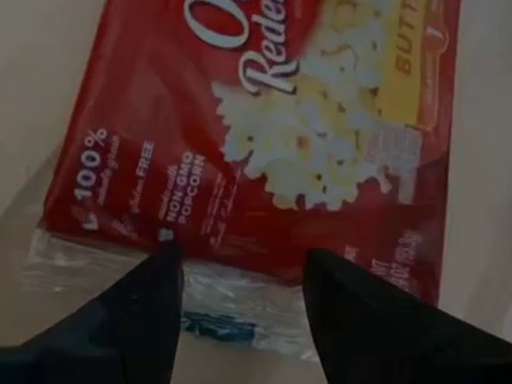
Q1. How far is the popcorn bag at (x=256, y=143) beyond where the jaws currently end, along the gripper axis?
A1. Roughly 0.013 meters.

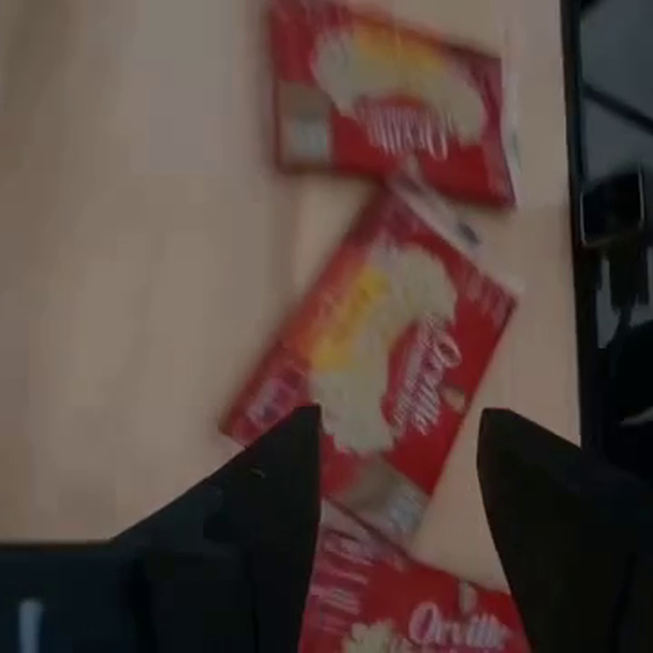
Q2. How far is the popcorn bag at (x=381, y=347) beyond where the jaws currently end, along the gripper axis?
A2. Roughly 0.175 meters.

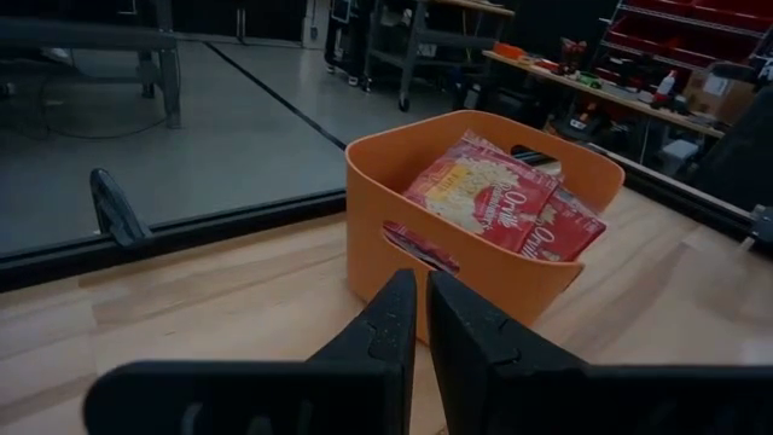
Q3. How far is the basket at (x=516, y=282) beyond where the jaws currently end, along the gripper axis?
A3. Roughly 0.108 meters.

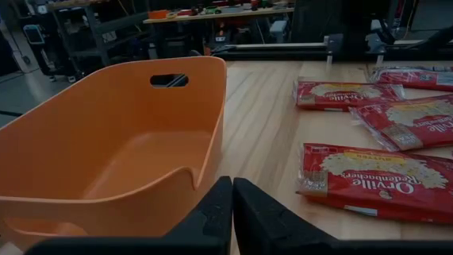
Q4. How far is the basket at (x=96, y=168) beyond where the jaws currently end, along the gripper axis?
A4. Roughly 0.212 meters.

